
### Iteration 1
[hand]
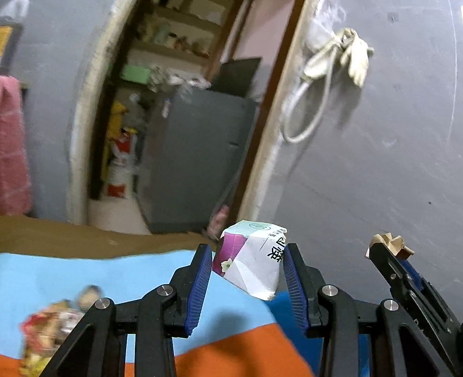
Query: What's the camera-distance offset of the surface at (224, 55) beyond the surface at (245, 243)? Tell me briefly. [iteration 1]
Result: 158.9 centimetres farther.

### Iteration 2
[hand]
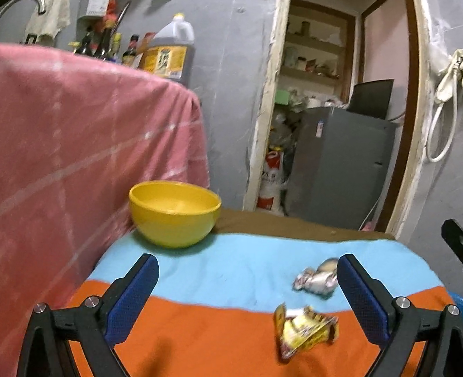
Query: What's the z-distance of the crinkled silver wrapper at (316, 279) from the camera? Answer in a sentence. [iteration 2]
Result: It's roughly 23.4 centimetres from the lens.

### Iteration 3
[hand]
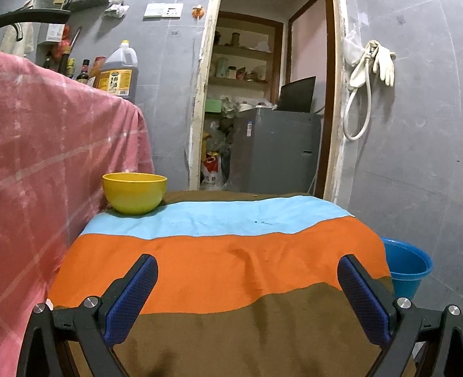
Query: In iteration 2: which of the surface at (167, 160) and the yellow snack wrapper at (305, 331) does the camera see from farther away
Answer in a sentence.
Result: The surface at (167, 160) is farther.
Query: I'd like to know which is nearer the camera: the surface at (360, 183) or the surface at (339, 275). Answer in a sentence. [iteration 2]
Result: The surface at (339, 275) is closest.
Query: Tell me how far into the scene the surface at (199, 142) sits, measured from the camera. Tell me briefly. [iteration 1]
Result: Close to 110.7 centimetres.
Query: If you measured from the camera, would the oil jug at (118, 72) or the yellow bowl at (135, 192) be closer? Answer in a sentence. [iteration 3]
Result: The closer one is the yellow bowl.
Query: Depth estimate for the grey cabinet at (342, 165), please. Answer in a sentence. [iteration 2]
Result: Its depth is about 108.6 centimetres.
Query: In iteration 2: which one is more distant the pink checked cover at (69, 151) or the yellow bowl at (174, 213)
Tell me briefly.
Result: The yellow bowl, by depth.
